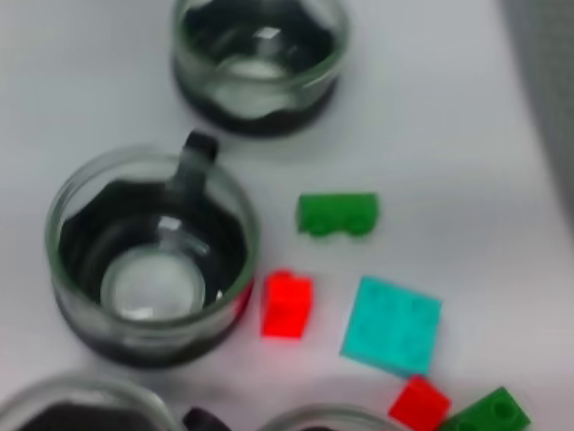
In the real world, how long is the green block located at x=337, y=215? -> 33 millimetres.
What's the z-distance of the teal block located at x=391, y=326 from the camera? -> 348 millimetres.
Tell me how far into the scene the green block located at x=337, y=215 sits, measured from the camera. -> 370 millimetres.
